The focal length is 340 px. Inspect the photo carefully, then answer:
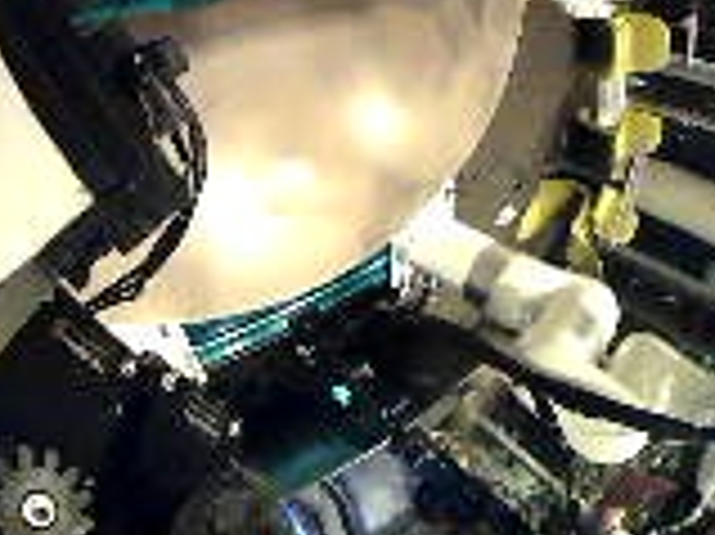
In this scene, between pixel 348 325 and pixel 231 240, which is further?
pixel 348 325

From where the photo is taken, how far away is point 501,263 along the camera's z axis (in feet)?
1.53

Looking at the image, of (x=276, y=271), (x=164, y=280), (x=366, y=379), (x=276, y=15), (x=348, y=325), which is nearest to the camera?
(x=276, y=15)

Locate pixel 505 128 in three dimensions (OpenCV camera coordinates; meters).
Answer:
(0.945, -0.765, 1.963)

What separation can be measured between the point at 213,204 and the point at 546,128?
279.3 centimetres

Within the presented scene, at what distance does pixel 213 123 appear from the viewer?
0.23 m

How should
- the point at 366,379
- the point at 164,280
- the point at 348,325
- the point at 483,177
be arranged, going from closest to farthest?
the point at 164,280 → the point at 366,379 → the point at 348,325 → the point at 483,177

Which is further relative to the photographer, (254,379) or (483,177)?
(483,177)

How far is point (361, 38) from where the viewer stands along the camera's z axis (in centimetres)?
27.0

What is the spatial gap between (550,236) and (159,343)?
382.9 cm

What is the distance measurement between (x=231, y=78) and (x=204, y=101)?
0.092 ft

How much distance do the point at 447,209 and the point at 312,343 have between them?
299mm

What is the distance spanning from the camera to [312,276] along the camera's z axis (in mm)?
383

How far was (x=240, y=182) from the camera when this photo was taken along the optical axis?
26.9 centimetres

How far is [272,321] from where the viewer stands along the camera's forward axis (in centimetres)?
48.3

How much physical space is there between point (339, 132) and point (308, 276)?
158mm

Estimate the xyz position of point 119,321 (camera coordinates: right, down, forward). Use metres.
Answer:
(-0.206, 0.063, 0.267)

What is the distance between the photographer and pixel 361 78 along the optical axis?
0.960ft

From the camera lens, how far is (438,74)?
35.5 cm

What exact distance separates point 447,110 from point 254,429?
0.50m

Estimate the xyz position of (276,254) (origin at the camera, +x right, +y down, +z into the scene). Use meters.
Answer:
(-0.078, -0.012, 0.336)

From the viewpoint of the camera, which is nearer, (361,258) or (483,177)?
(361,258)

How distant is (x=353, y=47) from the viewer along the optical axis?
269mm
